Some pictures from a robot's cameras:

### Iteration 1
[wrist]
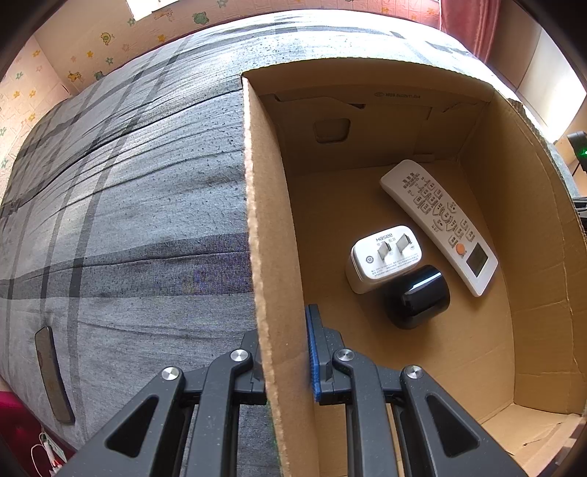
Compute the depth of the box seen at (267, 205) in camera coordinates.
3.2 in

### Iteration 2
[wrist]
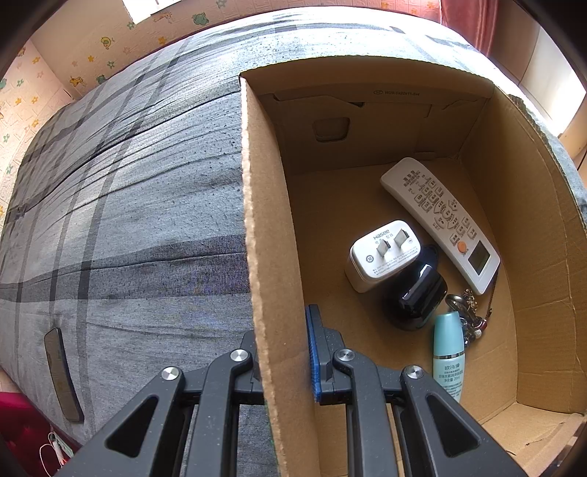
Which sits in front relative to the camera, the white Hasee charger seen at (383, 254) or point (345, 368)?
point (345, 368)
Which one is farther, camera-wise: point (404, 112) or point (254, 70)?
point (404, 112)
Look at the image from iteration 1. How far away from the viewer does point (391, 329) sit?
6.0 in
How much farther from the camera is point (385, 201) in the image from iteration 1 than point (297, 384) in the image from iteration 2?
4.5 in
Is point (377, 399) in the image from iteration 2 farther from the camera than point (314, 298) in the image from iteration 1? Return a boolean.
false
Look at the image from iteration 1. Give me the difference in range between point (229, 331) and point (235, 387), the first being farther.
3.9 in
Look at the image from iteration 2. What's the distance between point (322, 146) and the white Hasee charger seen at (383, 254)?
4.3 in
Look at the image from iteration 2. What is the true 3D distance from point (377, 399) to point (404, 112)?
7.6 in
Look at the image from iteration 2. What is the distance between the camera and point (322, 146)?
6.9 in
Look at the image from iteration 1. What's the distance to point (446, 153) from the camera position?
7.3 in
